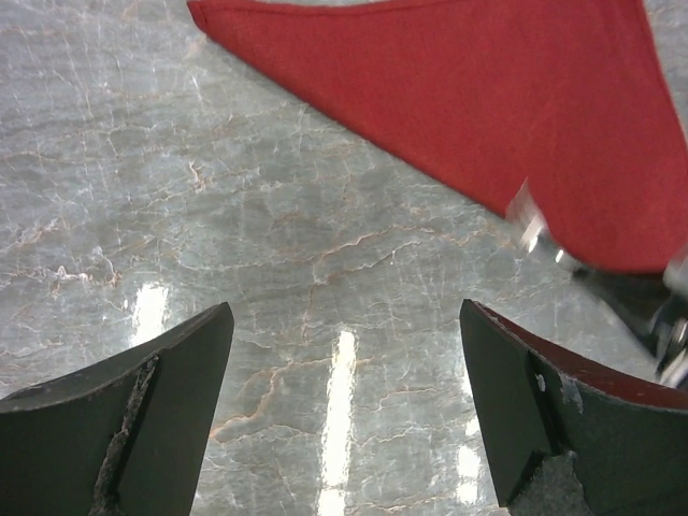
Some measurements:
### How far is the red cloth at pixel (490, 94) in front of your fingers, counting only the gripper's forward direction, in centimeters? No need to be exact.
Estimated 29cm.

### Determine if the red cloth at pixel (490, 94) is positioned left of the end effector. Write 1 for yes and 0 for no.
0

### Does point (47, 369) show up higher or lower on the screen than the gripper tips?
Point (47, 369) is lower in the picture.

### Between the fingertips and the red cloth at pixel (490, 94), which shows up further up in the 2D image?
In the 2D image, the red cloth at pixel (490, 94) appears further up.

